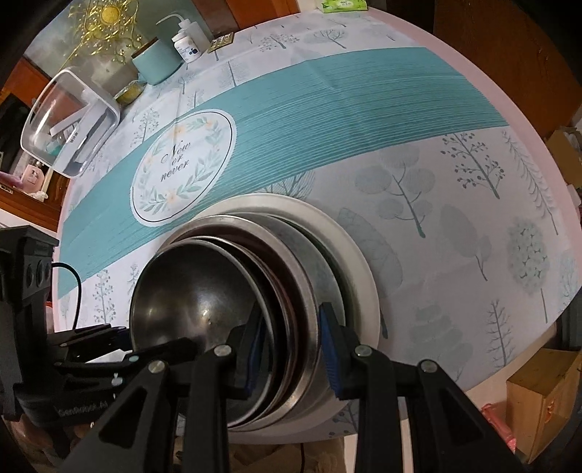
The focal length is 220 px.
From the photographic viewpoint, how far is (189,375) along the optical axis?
0.067 meters

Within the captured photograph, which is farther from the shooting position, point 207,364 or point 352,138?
point 352,138

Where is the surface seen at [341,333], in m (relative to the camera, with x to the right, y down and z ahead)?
(0.022, 0.037, 0.092)

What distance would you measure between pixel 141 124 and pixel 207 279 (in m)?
0.452

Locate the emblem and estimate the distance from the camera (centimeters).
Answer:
[182,167], 26.2 centimeters

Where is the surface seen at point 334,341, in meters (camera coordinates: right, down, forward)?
(0.018, 0.038, 0.086)

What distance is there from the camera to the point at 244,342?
8.4cm

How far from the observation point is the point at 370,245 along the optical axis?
0.597ft

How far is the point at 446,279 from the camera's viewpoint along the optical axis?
0.517ft

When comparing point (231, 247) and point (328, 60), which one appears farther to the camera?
point (328, 60)

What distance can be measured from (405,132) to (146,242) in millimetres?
343

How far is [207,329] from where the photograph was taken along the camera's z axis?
0.461 feet

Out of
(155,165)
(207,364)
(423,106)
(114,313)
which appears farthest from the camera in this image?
(155,165)

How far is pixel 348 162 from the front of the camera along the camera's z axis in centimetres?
20.5

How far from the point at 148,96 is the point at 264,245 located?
1.995 ft

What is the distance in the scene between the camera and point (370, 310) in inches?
6.10

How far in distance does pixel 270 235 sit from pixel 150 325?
109 mm

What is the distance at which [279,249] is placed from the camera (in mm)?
123

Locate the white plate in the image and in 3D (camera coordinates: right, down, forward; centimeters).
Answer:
(364, 284), at (5.4, 2.5, 16.0)
